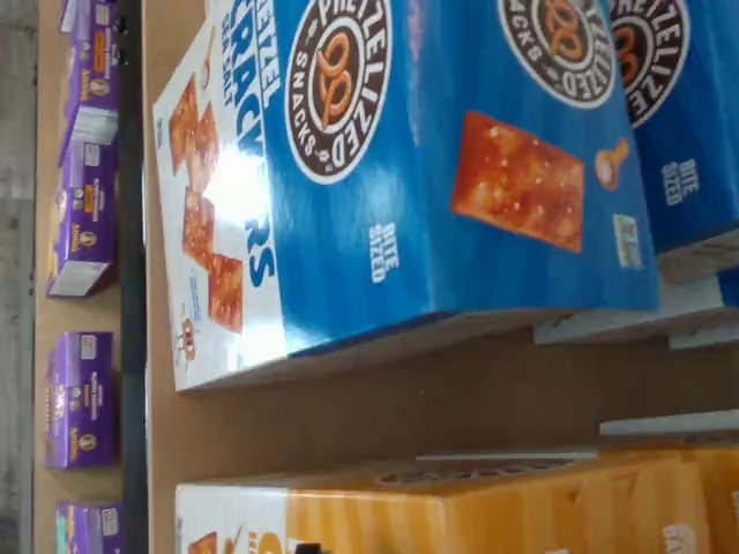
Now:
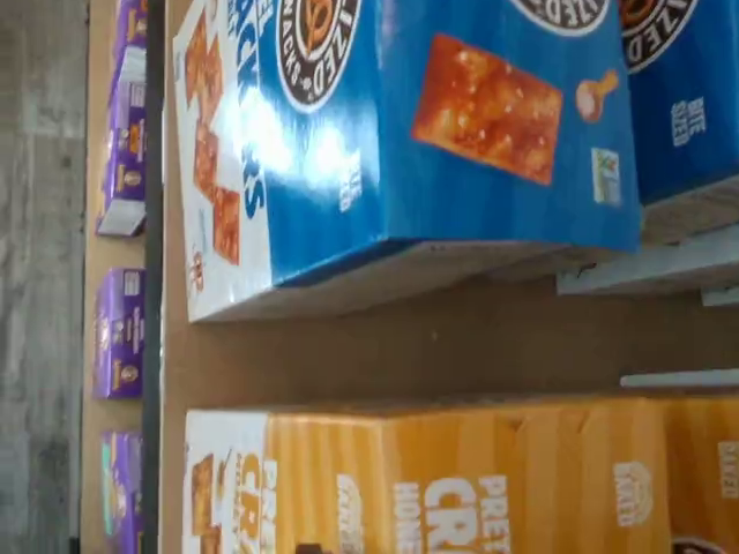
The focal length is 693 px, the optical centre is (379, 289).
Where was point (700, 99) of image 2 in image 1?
[691, 161]
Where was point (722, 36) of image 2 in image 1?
[709, 102]
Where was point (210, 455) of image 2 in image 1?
[213, 533]
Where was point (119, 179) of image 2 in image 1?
[74, 240]
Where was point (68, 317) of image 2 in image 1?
[17, 384]
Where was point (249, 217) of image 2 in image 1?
[256, 285]
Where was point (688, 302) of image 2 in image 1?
[656, 347]
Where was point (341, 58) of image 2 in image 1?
[365, 133]
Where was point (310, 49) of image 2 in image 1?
[326, 122]
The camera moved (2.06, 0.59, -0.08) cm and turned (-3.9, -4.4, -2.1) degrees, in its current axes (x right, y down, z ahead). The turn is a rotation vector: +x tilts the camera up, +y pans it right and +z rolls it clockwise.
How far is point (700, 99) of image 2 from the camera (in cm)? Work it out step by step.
Match in image 1: (691, 161)
Lens distortion: small
Without the rotation = (691, 161) rotated by (3.9, 4.4, 2.1) degrees = (768, 119)
Shift in x = 768 - 700 = 68 px
Pixels from centre = 768 - 379 = 389 px
Depth = (focal length × move right - pixels from centre × move ahead) / shift = (693 × 2.06 - 389 × (-0.08)) / 68 = (1427.58 - (-31.12)) / 68 = 1458.7 / 68 = 21.5 cm
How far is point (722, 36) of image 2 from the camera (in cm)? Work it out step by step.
Match in image 1: (709, 102)
Lens distortion: small
Without the rotation = (709, 102) rotated by (3.9, 4.4, 2.1) degrees = (793, 55)
Shift in x = 793 - 722 = 71 px
Pixels from centre = 793 - 379 = 414 px
Depth = (focal length × move right - pixels from centre × move ahead) / shift = (693 × 2.06 - 414 × (-0.08)) / 71 = (1427.58 - (-33.12)) / 71 = 1460.7 / 71 = 20.6 cm
